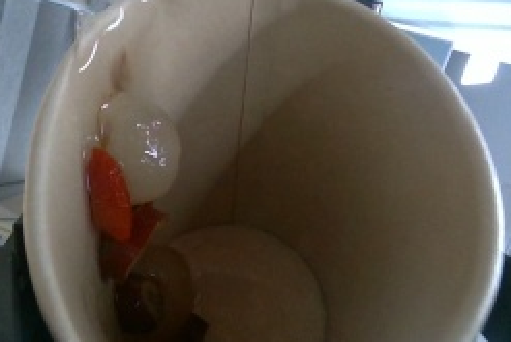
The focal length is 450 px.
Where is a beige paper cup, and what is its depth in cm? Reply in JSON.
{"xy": [334, 158], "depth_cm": 12.0}
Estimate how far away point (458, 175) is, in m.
0.079
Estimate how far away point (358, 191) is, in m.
0.112
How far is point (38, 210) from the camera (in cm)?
6.8
